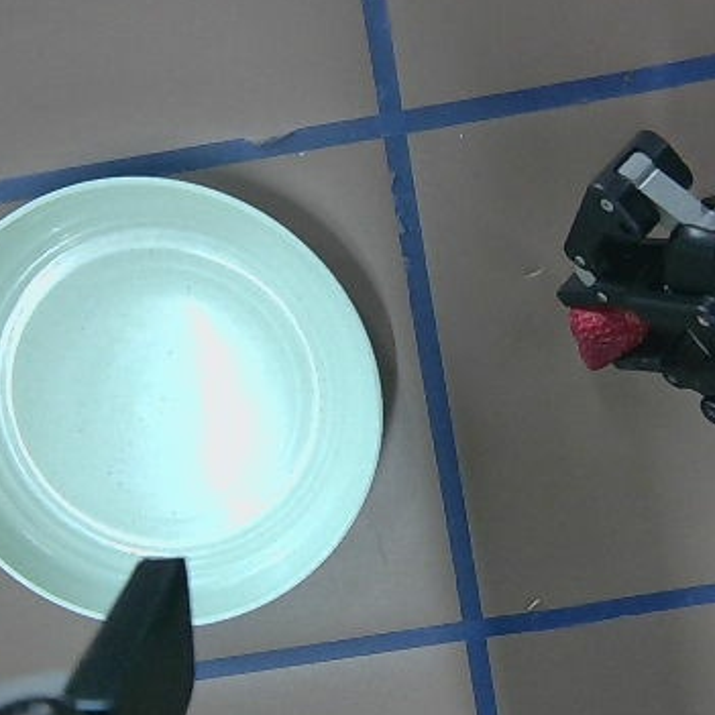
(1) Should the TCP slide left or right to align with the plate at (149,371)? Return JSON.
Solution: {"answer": "left"}
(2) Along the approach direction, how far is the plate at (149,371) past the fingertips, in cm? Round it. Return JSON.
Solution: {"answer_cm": 26}
